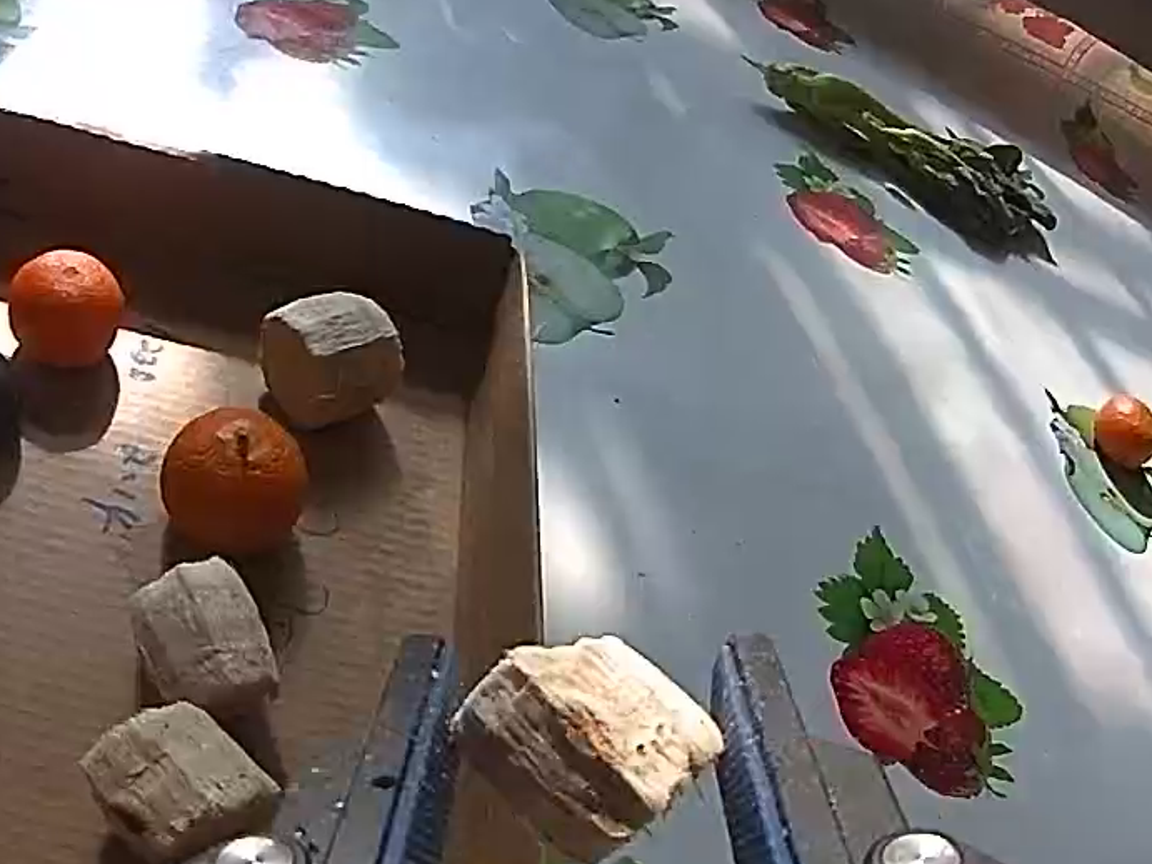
Side to side, the width of the pale chunk near (587, 734) is about 23 mm.
